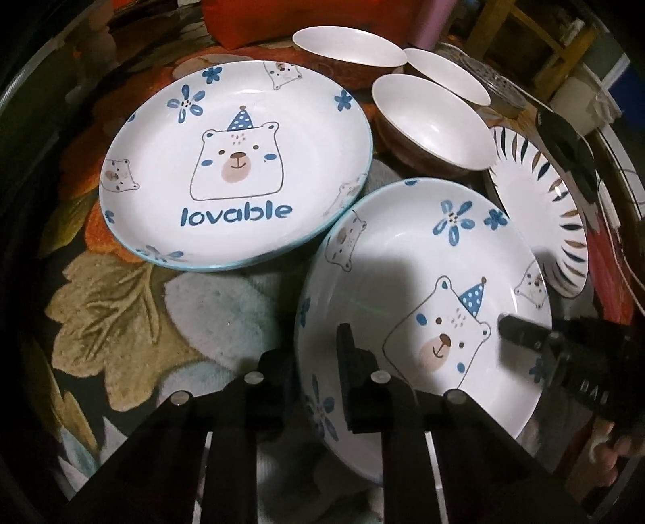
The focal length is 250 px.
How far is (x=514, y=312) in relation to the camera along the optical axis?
0.484 feet

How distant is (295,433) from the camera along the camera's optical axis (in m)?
0.121

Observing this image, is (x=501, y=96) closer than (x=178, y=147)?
No

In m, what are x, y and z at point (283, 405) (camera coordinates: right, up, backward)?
(-0.012, -0.044, -0.070)

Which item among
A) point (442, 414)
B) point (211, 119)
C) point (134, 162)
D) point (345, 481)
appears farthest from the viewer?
point (211, 119)

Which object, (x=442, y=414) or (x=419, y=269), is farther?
(x=419, y=269)

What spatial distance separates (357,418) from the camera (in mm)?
65

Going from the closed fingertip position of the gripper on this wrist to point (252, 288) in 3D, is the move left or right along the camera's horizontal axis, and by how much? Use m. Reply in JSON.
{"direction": "left", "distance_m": 0.039}

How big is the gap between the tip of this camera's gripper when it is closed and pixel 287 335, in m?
0.020

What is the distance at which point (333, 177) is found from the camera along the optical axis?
15.4 cm

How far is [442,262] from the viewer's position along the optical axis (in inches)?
6.14

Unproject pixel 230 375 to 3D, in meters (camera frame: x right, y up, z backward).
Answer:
(-0.051, -0.061, -0.126)

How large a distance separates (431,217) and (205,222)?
148mm

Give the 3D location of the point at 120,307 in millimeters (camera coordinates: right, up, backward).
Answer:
(-134, -26, -126)

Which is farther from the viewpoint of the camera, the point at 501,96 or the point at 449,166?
the point at 501,96

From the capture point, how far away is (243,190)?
0.150 metres

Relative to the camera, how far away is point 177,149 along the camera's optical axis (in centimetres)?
15.2

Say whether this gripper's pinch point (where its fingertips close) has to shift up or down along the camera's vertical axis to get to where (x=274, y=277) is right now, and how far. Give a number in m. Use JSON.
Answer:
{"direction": "up", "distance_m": 0.029}

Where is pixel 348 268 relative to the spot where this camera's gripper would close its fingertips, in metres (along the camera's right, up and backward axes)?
(0.016, 0.035, -0.008)

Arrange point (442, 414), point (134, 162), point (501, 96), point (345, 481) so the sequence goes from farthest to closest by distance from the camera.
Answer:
point (501, 96) → point (134, 162) → point (345, 481) → point (442, 414)

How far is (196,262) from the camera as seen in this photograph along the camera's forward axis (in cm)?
11.0

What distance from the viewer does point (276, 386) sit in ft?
0.248

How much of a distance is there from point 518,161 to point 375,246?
0.810 feet

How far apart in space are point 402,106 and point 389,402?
0.213 meters

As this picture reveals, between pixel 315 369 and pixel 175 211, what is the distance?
12.8 centimetres

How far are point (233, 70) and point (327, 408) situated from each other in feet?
0.832
